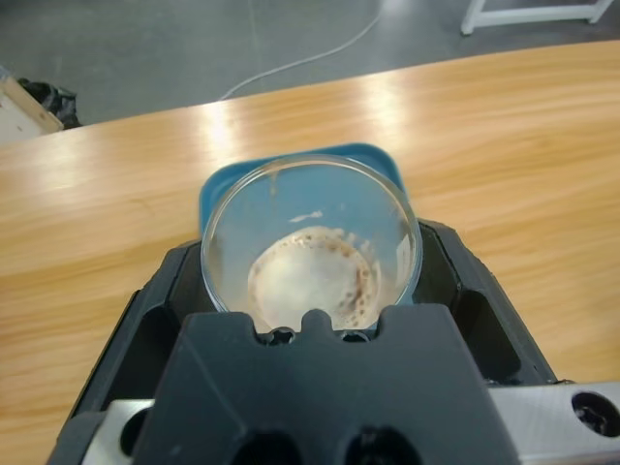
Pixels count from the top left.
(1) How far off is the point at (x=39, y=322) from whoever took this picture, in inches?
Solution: 8.8 in.
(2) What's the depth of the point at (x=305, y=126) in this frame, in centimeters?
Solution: 27.8 cm.
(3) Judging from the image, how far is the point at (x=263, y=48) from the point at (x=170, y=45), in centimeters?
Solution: 53.2 cm.
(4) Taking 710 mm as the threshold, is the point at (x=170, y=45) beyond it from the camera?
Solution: Yep.
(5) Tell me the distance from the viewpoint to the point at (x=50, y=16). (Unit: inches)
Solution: 70.1 in.
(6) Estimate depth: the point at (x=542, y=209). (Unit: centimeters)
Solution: 23.2 cm.
